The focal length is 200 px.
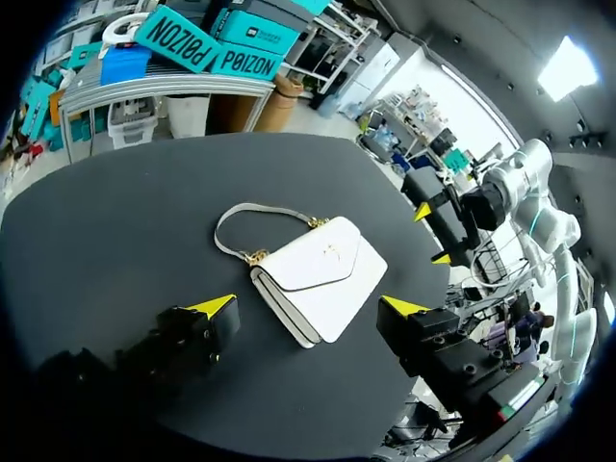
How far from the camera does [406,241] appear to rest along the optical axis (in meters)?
0.549

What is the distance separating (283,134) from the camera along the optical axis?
52.8 cm

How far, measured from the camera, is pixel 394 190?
2.354 feet

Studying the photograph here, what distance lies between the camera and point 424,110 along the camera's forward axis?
3933mm

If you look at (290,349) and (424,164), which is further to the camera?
(424,164)

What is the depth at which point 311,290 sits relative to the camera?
0.235 metres

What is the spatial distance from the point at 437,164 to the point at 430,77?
8.206ft

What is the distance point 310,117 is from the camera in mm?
2964

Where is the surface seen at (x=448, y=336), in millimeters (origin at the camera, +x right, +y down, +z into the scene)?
(55, 42, 58)

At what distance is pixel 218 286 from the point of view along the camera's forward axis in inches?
9.22

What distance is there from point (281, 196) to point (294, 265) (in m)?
0.175

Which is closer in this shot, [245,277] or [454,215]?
[245,277]

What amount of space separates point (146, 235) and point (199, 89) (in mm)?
720

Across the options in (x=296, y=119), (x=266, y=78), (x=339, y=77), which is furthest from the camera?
(x=339, y=77)

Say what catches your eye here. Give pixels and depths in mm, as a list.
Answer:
- bag [321, 273]: 259 mm

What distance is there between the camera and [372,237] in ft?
1.514

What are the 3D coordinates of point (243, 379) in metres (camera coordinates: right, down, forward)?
(-0.075, 0.176, 0.181)

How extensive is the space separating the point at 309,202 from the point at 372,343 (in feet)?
0.971
